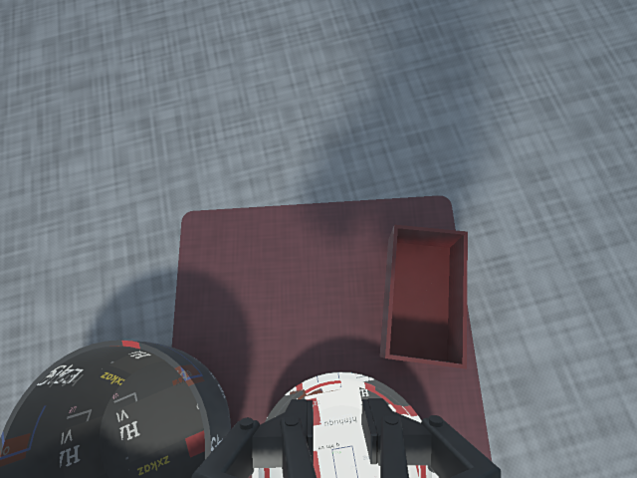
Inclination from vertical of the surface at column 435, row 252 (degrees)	89 degrees
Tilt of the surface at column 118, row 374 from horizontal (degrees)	70 degrees
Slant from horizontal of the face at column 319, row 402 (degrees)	33 degrees
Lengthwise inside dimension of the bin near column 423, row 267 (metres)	0.086 metres
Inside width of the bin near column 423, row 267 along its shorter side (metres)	0.045 metres
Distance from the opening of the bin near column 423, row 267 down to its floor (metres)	0.035 metres
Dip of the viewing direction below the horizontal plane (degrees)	73 degrees
